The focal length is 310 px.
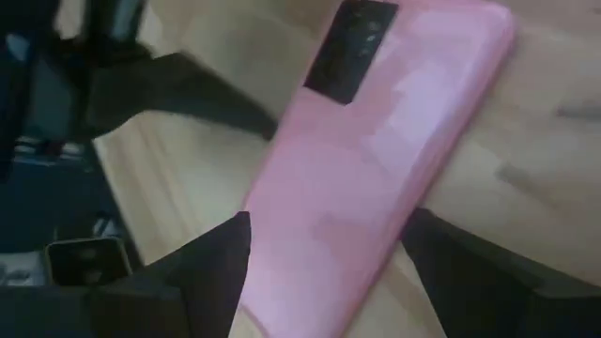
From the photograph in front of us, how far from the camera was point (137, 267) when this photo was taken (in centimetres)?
19.6

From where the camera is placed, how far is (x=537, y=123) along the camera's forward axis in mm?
80

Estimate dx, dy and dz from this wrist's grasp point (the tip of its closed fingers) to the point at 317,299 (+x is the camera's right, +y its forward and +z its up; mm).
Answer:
(-4, 5, -30)

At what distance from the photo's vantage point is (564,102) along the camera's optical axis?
0.077 meters

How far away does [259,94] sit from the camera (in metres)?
0.145

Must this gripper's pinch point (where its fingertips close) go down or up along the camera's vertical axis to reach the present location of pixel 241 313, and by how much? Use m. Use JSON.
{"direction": "down", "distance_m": 0.046}

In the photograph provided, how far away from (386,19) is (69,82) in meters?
0.117

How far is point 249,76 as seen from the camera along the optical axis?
151 mm

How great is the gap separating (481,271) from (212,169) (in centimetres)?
12.8

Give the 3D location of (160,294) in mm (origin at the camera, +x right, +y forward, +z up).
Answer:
(-23, 49, -20)

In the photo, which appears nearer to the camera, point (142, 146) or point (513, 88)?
point (513, 88)

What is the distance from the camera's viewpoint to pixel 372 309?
4.13 inches

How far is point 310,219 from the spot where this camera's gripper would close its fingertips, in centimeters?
1.1

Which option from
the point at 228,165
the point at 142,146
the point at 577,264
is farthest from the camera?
the point at 142,146

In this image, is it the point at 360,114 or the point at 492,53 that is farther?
the point at 360,114

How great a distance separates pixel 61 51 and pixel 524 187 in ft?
0.517

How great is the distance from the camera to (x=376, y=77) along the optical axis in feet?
0.348

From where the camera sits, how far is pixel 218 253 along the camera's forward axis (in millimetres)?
72

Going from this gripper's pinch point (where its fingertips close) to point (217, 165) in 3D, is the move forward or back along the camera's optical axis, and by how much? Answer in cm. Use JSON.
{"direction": "forward", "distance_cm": 4.8}

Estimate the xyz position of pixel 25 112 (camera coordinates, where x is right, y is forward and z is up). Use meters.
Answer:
(-0.111, 0.121, 0.023)

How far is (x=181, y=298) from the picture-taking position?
2.17 inches

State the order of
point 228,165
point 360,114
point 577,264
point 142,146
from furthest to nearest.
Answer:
point 142,146
point 228,165
point 360,114
point 577,264

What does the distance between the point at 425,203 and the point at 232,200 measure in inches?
3.54

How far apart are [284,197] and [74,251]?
16.4cm

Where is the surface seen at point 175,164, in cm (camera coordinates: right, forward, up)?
(-7.5, 18.1, 0.3)
